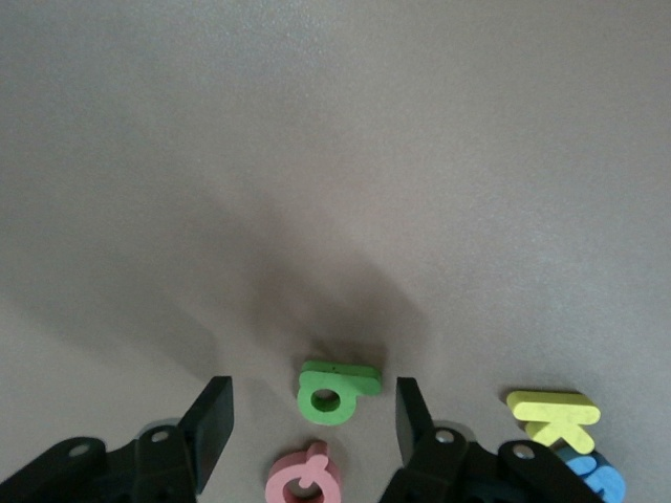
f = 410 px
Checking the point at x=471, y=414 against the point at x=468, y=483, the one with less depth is the point at x=468, y=483.
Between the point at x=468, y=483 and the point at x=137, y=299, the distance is 0.137 m.
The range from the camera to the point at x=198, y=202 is 0.155 m.
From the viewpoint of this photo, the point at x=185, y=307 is 0.165 m away.
